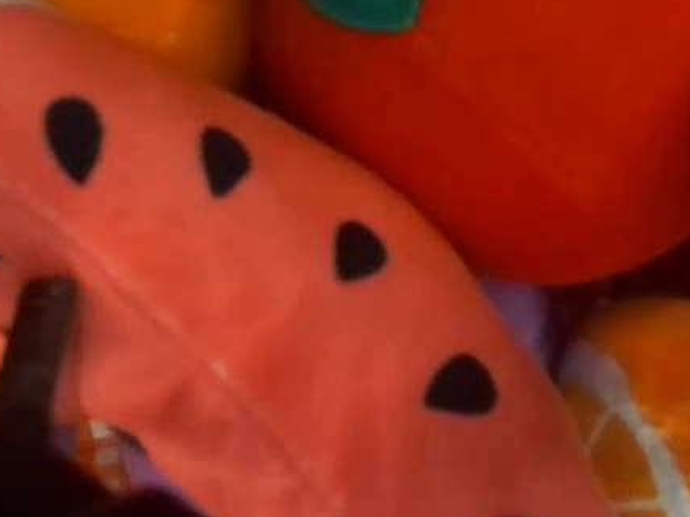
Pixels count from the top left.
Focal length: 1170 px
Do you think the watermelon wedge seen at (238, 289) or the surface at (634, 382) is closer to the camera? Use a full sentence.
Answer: In the comparison between the watermelon wedge seen at (238, 289) and the surface at (634, 382), the closer to the camera is the watermelon wedge seen at (238, 289).
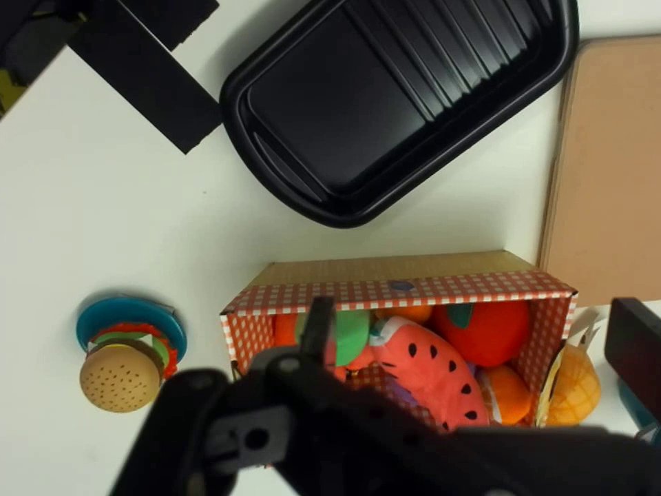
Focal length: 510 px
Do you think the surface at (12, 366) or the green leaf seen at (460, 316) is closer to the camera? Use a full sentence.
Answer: In the comparison between the surface at (12, 366) and the green leaf seen at (460, 316), the closer to the camera is the green leaf seen at (460, 316).
